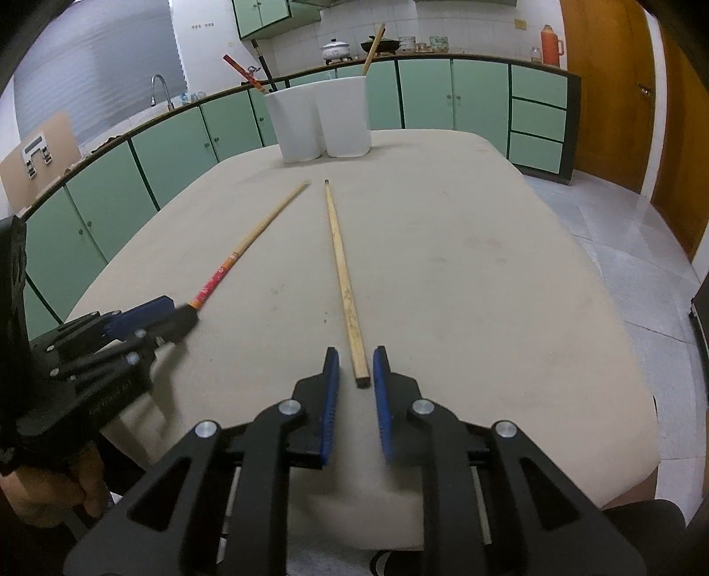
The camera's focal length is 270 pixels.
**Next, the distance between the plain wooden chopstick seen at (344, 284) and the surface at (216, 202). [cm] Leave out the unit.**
27.2

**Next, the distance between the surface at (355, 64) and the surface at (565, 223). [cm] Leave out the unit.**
166.9

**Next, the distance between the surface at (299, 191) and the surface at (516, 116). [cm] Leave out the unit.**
169.7

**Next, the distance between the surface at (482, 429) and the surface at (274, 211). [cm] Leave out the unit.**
25.9

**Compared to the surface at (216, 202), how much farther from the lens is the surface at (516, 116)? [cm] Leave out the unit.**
88.6

